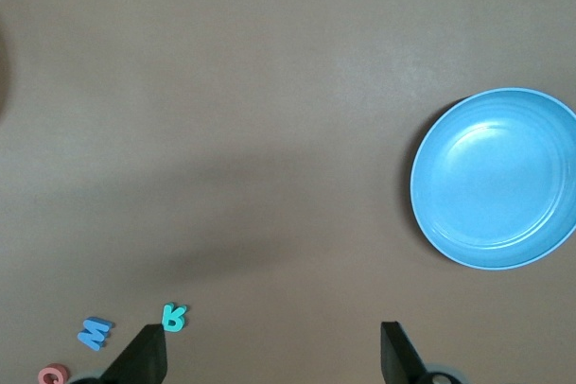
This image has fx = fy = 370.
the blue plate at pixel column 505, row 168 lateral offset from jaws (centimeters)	24.4 right
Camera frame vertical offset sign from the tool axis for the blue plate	up
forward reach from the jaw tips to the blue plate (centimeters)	24.7
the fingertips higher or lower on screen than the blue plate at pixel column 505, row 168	lower
